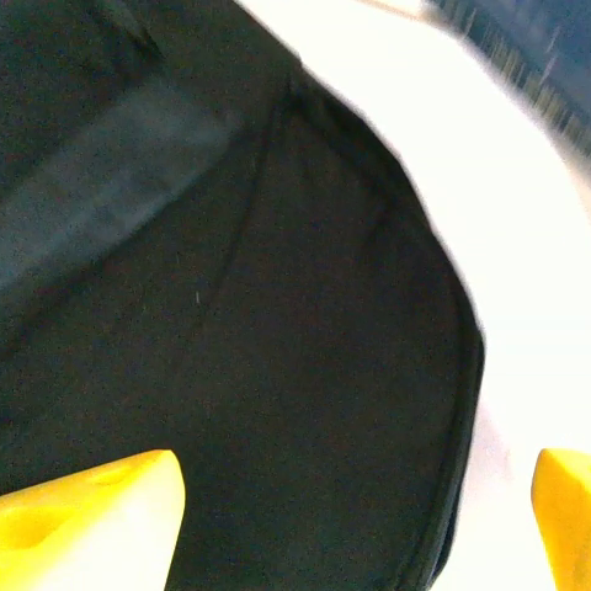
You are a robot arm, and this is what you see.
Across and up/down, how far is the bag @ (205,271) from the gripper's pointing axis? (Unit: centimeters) Move the gripper 7.3 cm to the left and 2.1 cm down.
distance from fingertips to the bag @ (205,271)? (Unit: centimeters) Close to 16.8 cm.
